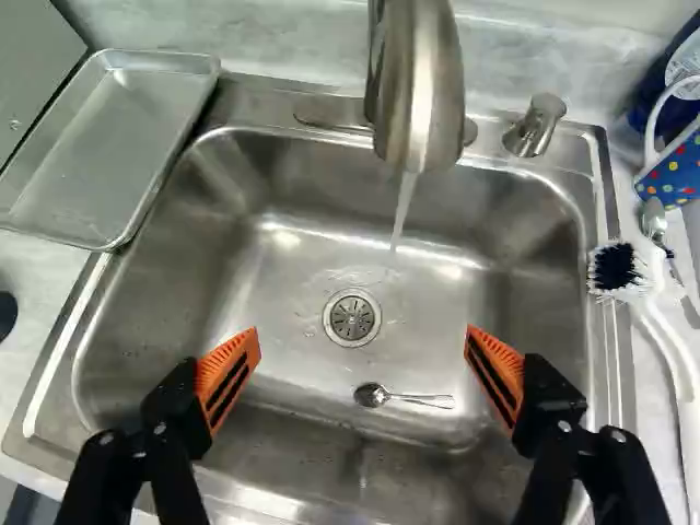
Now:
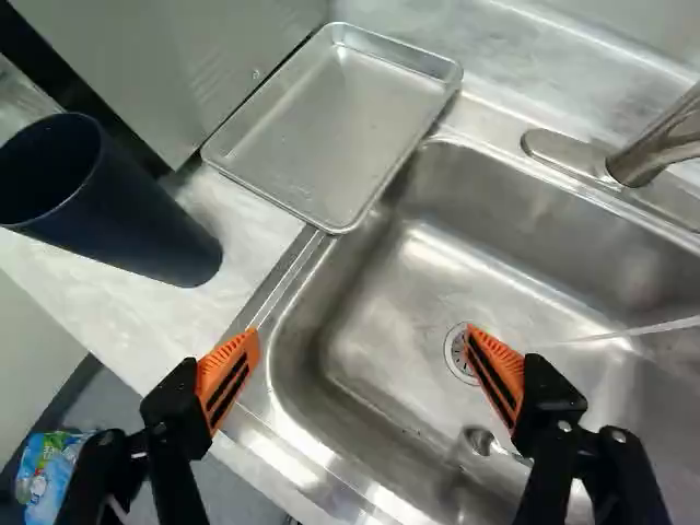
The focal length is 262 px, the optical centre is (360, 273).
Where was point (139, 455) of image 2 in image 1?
on the gripper
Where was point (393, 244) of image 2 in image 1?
[250, 242]
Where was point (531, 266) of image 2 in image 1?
[372, 222]
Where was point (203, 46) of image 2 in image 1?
out of view
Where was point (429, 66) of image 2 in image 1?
[191, 65]
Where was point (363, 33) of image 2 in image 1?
[127, 53]
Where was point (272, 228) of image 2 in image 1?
[63, 264]
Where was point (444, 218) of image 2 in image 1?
[282, 202]
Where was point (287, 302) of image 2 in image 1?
[84, 333]
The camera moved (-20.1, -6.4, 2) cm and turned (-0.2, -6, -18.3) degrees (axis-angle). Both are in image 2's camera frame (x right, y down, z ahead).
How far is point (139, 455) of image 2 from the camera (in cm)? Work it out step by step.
Match in image 1: it moves with the camera, so can't triangulate
Depth by eye ≈ 10.1 cm
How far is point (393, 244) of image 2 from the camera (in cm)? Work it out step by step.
Match in image 1: (250, 242)
Lens distortion: small
Without the rotation = (250, 242) rotated by (0.2, 6, 18.3) degrees = (295, 215)
Disparity in x = 295 - 393 = -98 px
Pixels from centre = 295 - 360 = -65 px
Depth = (focal length · move right - pixels from centre · move ahead) / disparity = (262 · (-20.1) - (-65) · 2) / (-98) = (-5266.2 - (-130)) / (-98) = -5136.2 / (-98) = 52.4 cm
